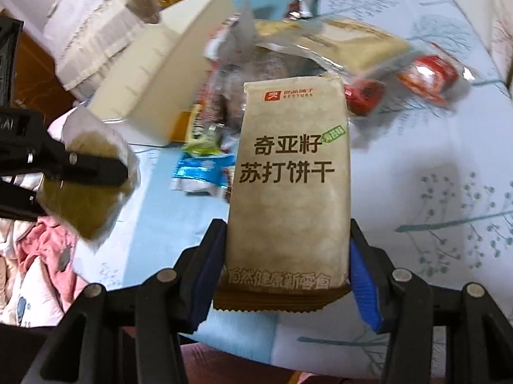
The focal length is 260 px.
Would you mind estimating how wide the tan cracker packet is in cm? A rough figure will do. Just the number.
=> 5
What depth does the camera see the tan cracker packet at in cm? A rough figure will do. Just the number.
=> 10
